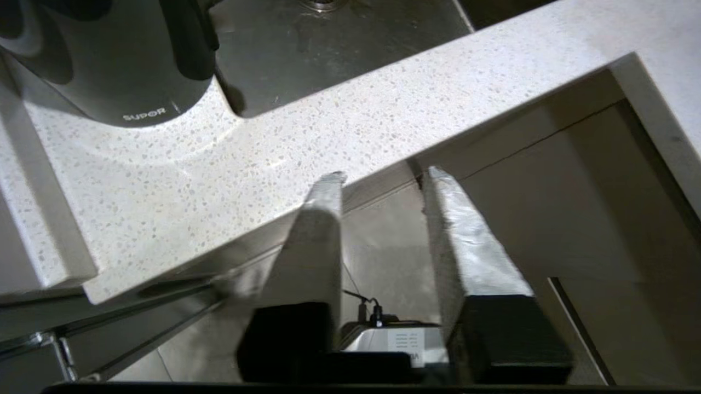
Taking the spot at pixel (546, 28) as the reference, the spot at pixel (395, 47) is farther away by 19.8 cm.
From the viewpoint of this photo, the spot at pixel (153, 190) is 31.7 cm away.
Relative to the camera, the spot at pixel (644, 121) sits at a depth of 47.5 cm.
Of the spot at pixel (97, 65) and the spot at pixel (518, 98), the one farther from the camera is the spot at pixel (518, 98).
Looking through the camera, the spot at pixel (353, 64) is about 62.6 cm away.
